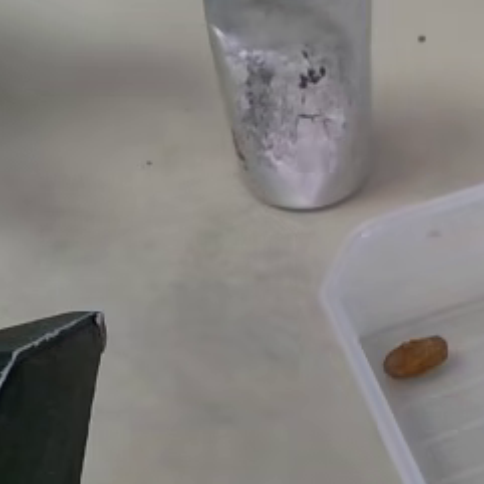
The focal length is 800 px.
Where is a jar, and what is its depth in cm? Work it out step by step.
Position in the image: (284, 33)
Edge pixels: (212, 42), (370, 26)
Size in pixels = sqrt((370 - 212)^2 + (42 - 26)^2) = 159 px
Actual size ≈ 4.9 cm
Depth = focal length * actual size / size in pixels = 800 * 4.9 / 159 = 24.7 cm
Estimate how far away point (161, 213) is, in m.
0.287
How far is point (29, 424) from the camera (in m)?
0.076
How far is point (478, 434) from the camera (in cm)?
22.1
